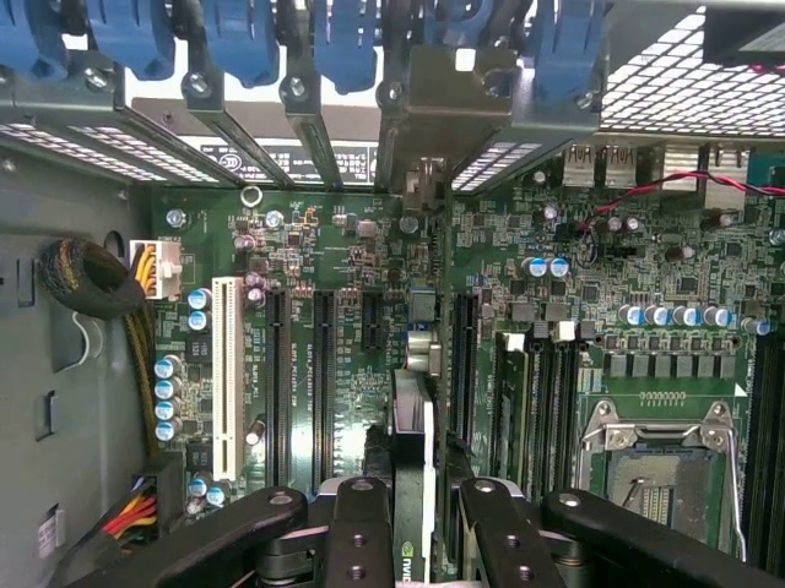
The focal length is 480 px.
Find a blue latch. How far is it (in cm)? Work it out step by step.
Position in the image: (344, 38)
Opposite edges: (313, 47), (373, 47)
Span in the image = 373 - 313 = 60 px
Physical span: about 1.1 cm
Depth = focal length * physical span / span in the image = 480 * 1.1 / 60 = 8.8 cm
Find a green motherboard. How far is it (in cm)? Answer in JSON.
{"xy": [307, 245], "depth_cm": 21.1}
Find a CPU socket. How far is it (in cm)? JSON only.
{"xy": [664, 452], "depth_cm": 22.4}
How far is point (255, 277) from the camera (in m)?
0.202
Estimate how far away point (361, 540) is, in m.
0.084
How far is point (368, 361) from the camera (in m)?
0.216
